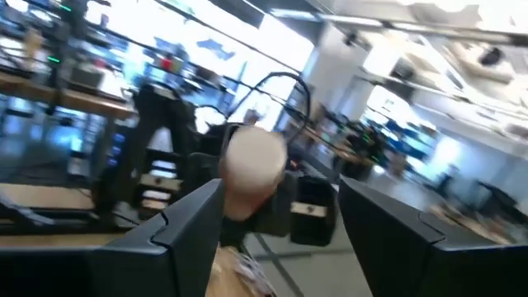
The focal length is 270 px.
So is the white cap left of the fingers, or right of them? Left.
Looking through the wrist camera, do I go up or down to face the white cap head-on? Up.
